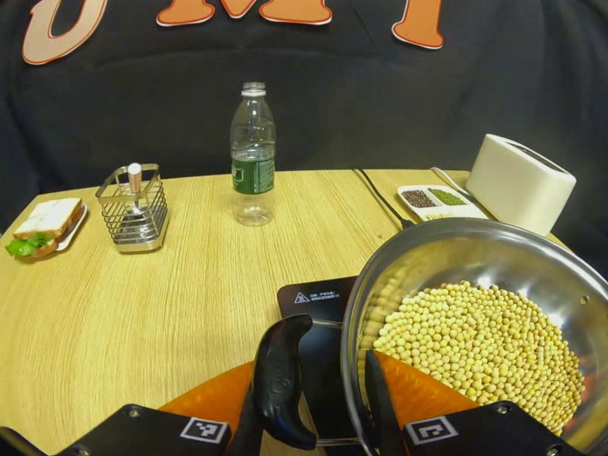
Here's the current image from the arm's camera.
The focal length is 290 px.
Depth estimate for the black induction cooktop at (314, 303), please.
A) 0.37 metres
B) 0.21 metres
B)
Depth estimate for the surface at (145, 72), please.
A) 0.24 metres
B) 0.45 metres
B)
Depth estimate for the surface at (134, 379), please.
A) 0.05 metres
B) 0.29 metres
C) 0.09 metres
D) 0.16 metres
D)
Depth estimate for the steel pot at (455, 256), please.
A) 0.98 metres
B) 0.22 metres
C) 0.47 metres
B)
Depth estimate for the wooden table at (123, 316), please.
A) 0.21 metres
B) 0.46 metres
A)
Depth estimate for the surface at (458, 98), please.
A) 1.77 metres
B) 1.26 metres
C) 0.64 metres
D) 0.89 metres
C)
